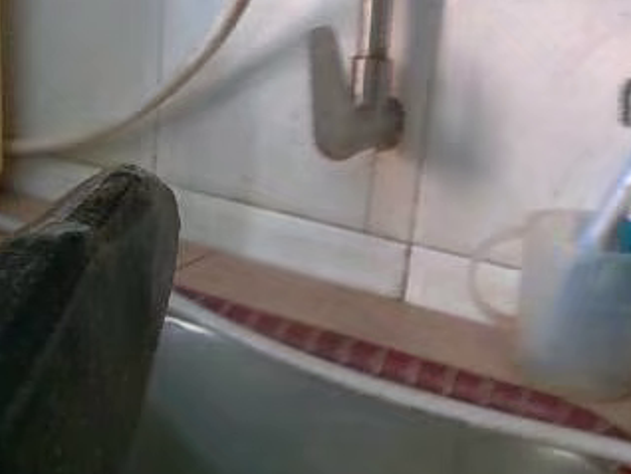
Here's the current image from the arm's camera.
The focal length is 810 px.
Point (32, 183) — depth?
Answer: 580 mm
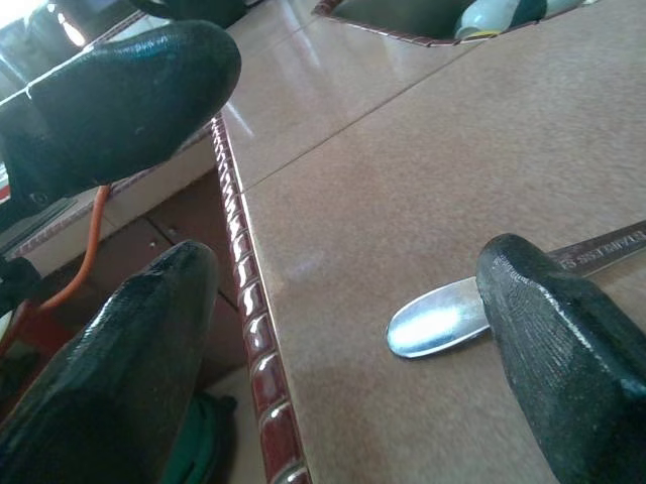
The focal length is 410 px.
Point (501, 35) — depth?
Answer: 209 mm
